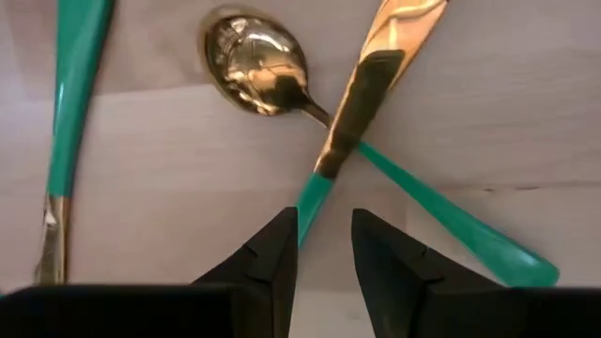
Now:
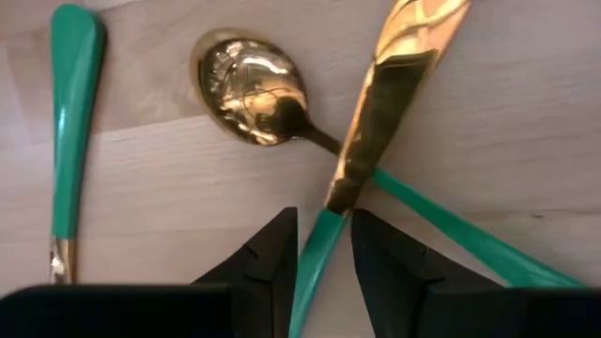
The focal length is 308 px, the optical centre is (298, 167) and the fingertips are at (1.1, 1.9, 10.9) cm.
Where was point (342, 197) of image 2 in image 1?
[330, 165]
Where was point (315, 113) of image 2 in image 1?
[313, 87]
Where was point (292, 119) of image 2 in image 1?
[291, 93]
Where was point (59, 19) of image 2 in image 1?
out of view
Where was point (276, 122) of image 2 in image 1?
[276, 95]
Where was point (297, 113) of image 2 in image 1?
[295, 88]
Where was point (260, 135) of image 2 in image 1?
[261, 105]
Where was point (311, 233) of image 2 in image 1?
[302, 194]
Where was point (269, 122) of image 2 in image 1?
[269, 94]
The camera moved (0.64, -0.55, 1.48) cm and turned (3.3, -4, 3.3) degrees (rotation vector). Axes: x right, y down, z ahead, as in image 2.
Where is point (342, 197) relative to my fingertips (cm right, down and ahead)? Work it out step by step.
In image 1: (330, 165)
Lens distortion: small
With the camera's turn undone = (330, 165) rotated by (-3.3, 4, -3.3) degrees = (352, 180)
Parallax in y = 180 - 197 = -17 px
Pixels from centre = 180 - 167 = 13 px
Depth = (focal length * move down - pixels from centre * move ahead) / parallax = (308 * (-0.55) - 13 * 1.48) / (-17) = (-169.4 - 19.24) / (-17) = -188.64 / (-17) = 11.1 cm
Right of the camera = (x - centre x) * depth / focal length = (342 - 298) * 11.1 / 308 = 1.6 cm
Down from the camera = (y - centre y) * depth / focal length = (197 - 167) * 11.1 / 308 = 1.1 cm
From the fingertips = (right, down, depth) - fingertips = (1.6, 1.1, 11.1) - (1.1, 1.9, 10.9) = (0.5, -0.8, 0.2) cm
Is that point where the fingertips would close? yes
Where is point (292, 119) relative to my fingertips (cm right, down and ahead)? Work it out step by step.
In image 1: (291, 93)
Lens distortion: small
With the camera's turn undone = (291, 93) rotated by (-3.3, 4, -3.3) degrees = (309, 111)
Parallax in x = 309 - 292 = 17 px
Pixels from centre = 309 - 298 = 11 px
Depth = (focal length * move right - pixels from centre * move ahead) / parallax = (308 * 0.64 - 11 * 1.48) / 17 = (197.12 - 16.28) / 17 = 180.84 / 17 = 10.6 cm
Right of the camera = (x - centre x) * depth / focal length = (292 - 298) * 10.6 / 308 = -0.2 cm
Down from the camera = (y - centre y) * depth / focal length = (119 - 167) * 10.6 / 308 = -1.7 cm
From the fingertips = (right, down, depth) - fingertips = (-0.2, -1.7, 10.6) - (1.1, 1.9, 10.9) = (-1.3, -3.6, -0.3) cm
Is that point where the fingertips would close? no
